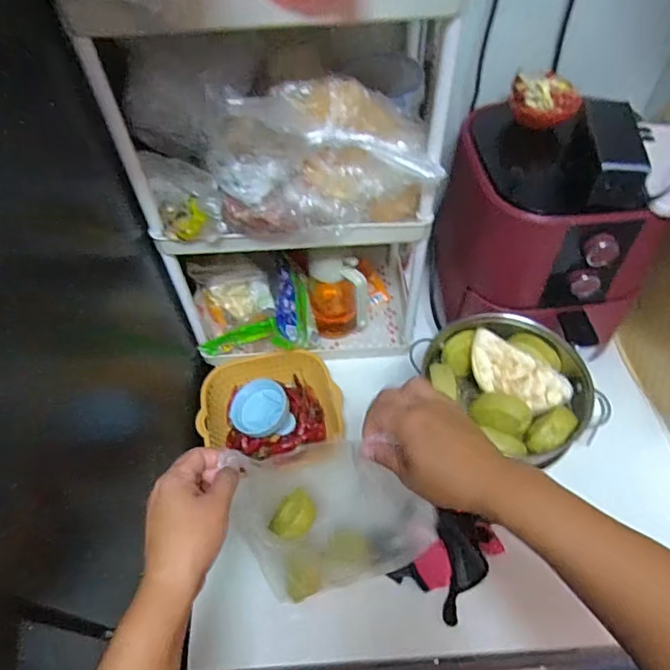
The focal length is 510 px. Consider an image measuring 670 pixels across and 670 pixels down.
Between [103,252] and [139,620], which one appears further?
[103,252]

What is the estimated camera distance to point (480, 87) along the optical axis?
655 millimetres

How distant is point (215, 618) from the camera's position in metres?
0.591

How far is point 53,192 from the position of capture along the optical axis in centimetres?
49.5

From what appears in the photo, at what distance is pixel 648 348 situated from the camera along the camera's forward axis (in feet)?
2.359

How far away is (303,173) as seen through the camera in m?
0.543

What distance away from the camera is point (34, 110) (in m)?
0.456

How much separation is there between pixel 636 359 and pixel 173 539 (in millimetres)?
681

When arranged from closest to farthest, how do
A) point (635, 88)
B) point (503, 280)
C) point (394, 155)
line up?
1. point (394, 155)
2. point (503, 280)
3. point (635, 88)

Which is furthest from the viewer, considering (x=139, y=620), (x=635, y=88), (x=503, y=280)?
(x=635, y=88)

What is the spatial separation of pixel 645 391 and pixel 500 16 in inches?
21.25

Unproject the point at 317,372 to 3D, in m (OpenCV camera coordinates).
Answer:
(-0.025, 0.054, 0.733)

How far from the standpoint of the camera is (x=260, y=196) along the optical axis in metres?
0.535

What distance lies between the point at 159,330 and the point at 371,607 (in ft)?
1.440

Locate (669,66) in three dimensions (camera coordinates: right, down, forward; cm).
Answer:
(43.7, -35.1, 66.4)

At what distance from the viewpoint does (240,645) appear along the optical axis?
0.587 metres

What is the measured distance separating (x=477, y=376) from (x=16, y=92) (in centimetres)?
51.5

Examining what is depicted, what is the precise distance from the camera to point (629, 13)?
0.616 meters

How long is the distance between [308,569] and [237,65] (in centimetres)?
53.3

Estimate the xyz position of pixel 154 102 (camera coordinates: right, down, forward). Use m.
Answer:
(-0.190, -0.244, 0.534)

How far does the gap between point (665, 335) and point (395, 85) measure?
488 mm

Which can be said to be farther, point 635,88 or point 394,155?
point 635,88

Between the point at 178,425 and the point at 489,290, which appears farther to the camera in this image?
the point at 178,425
